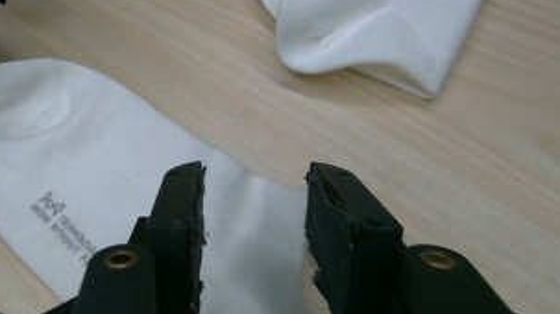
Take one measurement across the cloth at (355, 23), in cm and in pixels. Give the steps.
Physical size ≈ 8.2 cm
Edges: (276, 23), (472, 23)
Size in the image = 472 - 276 = 196 px
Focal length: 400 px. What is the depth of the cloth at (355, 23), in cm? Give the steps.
Distance = focal length * physical size / size in the image = 400 * 8.2 / 196 = 16.7 cm
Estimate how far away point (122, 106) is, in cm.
17.5
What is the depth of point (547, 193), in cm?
14.0
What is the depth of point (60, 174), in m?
0.170
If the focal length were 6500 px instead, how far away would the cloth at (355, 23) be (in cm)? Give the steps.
Distance = focal length * physical size / size in the image = 6500 * 8.2 / 196 = 271.9 cm
